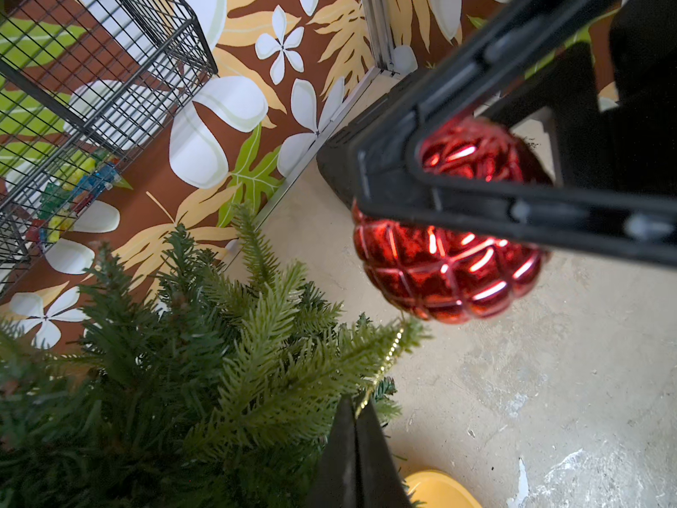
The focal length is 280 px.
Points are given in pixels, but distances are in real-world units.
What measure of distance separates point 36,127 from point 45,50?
72 mm

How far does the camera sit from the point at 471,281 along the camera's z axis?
0.210 ft

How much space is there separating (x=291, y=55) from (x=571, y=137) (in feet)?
1.67

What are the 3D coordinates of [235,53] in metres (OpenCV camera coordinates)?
(-0.148, -0.274, 0.423)

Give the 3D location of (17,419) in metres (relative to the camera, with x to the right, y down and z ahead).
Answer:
(-0.102, 0.050, 0.097)

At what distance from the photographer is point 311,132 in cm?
59.9

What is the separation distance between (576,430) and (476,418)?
10.1 cm

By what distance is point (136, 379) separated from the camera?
5.43 inches

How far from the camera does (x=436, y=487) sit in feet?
0.92

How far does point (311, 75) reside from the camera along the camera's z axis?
0.53m

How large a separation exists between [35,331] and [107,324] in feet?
1.33

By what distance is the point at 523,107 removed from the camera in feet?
0.30

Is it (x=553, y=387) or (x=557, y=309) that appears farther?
(x=557, y=309)

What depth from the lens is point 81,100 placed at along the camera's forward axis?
0.33 metres

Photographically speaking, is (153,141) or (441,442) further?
(153,141)

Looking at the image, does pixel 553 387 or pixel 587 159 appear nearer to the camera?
pixel 587 159

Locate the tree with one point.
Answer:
[196, 352]

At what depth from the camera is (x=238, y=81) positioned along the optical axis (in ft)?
1.46
